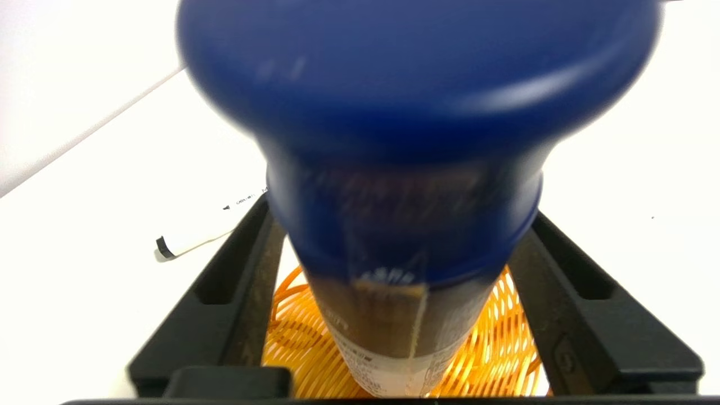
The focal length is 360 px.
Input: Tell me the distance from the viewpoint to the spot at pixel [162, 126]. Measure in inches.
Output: About 11.5 inches.
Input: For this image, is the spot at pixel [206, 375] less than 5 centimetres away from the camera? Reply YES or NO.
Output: NO.
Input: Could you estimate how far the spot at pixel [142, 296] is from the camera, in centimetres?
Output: About 21.3 centimetres.
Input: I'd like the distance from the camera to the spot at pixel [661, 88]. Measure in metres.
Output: About 0.309 metres.
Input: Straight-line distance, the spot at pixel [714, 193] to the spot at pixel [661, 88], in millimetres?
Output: About 111 millimetres.
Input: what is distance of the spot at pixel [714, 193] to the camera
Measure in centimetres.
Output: About 24.9 centimetres.
